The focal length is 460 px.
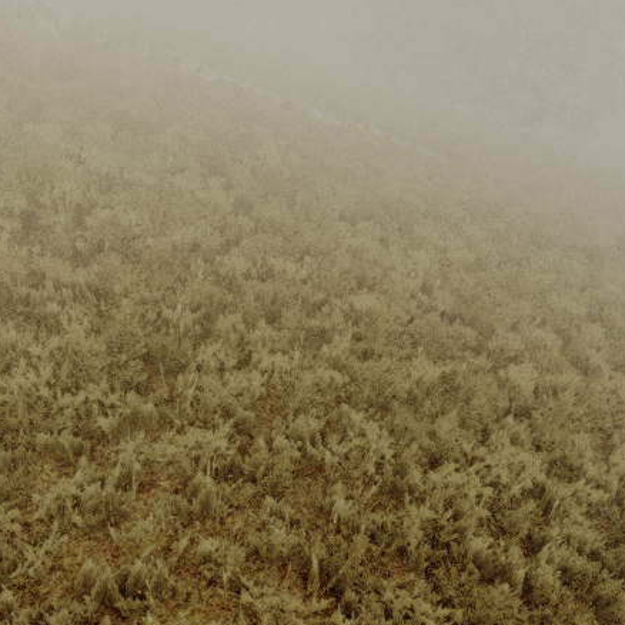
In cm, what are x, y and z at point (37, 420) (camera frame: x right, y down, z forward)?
(-227, 91, 392)

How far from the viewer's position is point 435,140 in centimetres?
2337

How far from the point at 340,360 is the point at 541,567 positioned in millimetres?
2927

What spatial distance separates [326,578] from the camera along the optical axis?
3421mm

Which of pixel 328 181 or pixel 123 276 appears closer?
pixel 123 276

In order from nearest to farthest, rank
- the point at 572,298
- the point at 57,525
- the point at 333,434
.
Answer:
the point at 57,525
the point at 333,434
the point at 572,298

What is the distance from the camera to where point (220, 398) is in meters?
4.35

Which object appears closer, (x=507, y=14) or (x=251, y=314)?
(x=251, y=314)

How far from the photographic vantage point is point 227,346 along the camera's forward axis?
5.14m

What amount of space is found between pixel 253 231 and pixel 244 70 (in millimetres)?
20607

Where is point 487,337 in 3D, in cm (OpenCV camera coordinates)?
(275, 40, 696)

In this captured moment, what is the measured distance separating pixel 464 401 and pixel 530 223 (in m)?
9.55

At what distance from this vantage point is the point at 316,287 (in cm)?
727

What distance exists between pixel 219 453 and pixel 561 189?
825 inches

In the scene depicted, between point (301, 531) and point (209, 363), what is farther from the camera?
point (209, 363)

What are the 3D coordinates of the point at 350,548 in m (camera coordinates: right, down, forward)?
(0.28, 1.72, 3.18)

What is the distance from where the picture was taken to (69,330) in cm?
449

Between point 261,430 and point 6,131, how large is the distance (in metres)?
8.04

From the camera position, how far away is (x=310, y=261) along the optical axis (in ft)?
24.9

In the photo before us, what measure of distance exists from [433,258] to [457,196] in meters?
5.21

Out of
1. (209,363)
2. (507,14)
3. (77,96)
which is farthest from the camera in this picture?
(507,14)
